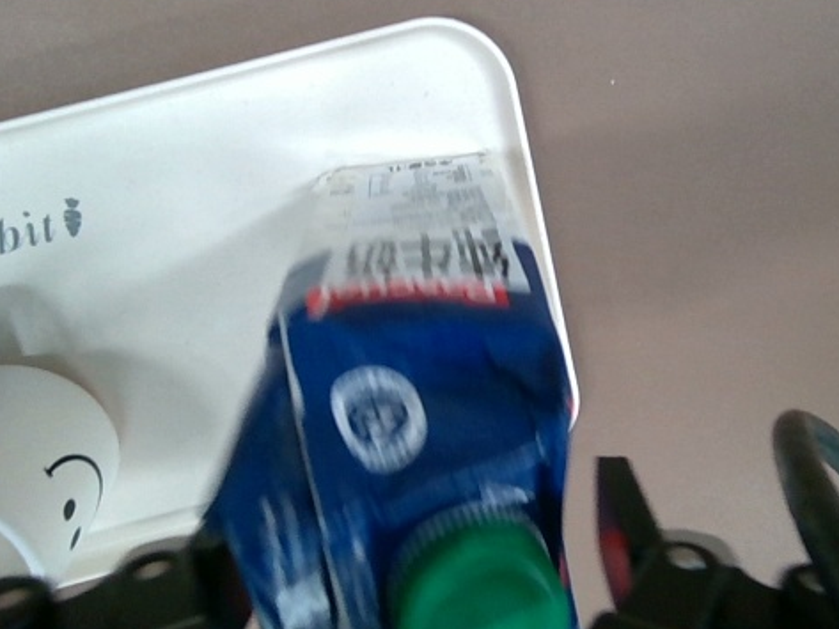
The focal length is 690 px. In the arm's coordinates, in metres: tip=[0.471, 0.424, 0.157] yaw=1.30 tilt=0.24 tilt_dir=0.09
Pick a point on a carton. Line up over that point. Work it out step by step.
Carton: at (415, 534)
Where the gripper would land: (425, 249)
Error right in the image ≈ -0.005 m
Error up in the image ≈ 0.026 m (measured in the arm's xy plane; from this camera angle, the point appears below the landing spot)
Image right, in the arm's axes = (cos(yaw), sin(yaw)) = (cos(1.30), sin(1.30)) = (0.267, 0.964)
Image up, in the arm's axes = (-sin(yaw), cos(yaw)) = (-0.964, 0.267)
Move = error right × image right + error up × image up = -0.005 × (0.267, 0.964) + 0.026 × (-0.964, 0.267) = (-0.026, 0.002) m
Goal = tip + move = (0.471, 0.424) + (-0.026, 0.002) = (0.445, 0.426) m
Length of the move = √((-0.026)² + 0.002²) = 0.026 m
Lined up before moving (within 0.02 m)? 0.026 ≥ 0.02, so no
